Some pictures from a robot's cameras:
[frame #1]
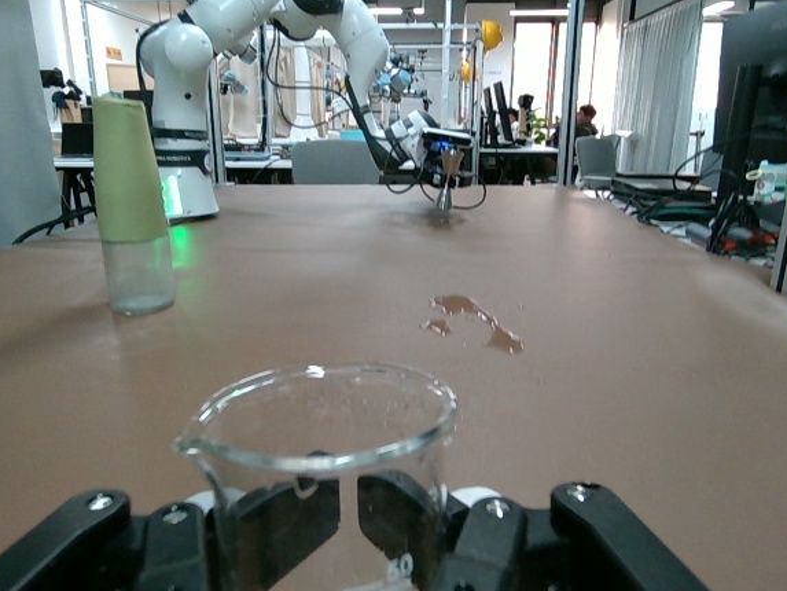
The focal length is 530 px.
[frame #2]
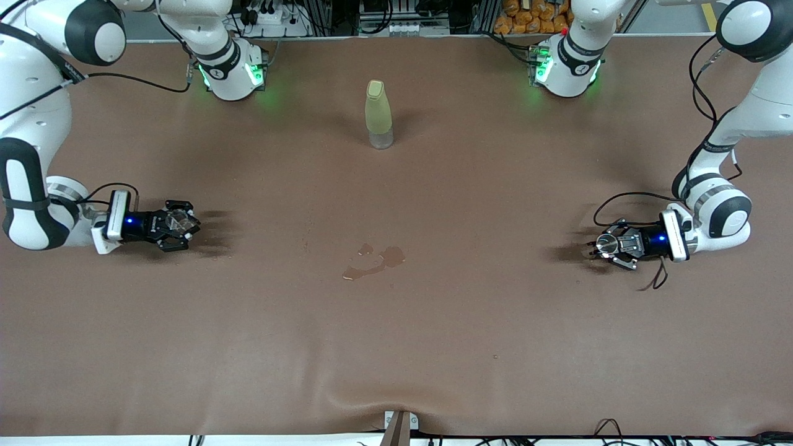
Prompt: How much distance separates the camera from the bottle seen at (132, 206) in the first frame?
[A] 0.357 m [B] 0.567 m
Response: B

